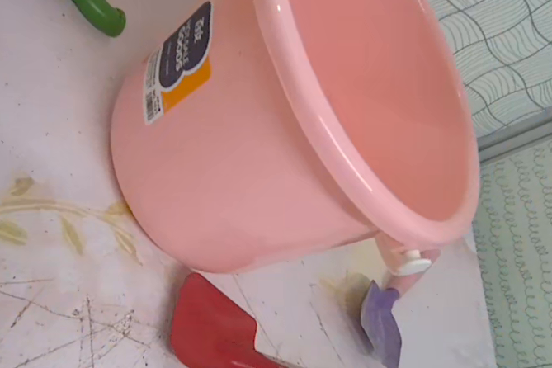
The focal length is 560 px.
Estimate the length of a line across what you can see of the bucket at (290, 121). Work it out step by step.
Physical size ≈ 19.6 cm
Edge pixels: (186, 20), (468, 227)
Size in the image = √((468 - 186)² + (227 - 20)²) = 350 px
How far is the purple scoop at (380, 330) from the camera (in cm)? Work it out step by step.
Physical size ≈ 7.4 cm
Edge pixels: (378, 285), (382, 362)
Size in the image = √((382 - 378)² + (362 - 285)²) = 77 px
Depth = focal length × physical size / size in the image = 560 × 7.4 / 77 = 53.8 cm
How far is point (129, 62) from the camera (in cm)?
44.1
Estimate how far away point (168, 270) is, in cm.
40.6
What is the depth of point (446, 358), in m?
0.663
